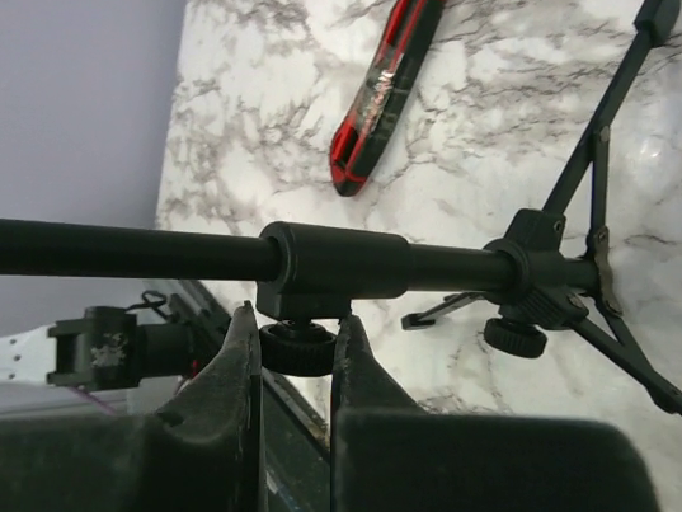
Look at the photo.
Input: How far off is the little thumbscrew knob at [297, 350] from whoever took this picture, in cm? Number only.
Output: 11.3
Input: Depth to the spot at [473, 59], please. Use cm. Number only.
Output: 27.6
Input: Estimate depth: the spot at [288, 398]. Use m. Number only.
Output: 0.085
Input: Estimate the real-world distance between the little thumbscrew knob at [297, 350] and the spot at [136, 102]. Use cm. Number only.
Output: 72.9
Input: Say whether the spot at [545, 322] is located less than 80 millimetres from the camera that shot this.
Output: no
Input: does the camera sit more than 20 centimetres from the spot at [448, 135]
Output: yes
